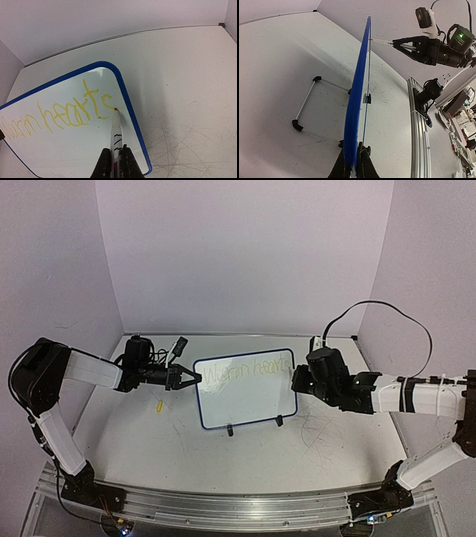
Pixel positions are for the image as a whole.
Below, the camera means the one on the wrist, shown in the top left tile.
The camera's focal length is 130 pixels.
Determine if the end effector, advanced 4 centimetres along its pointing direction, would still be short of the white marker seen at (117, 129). no
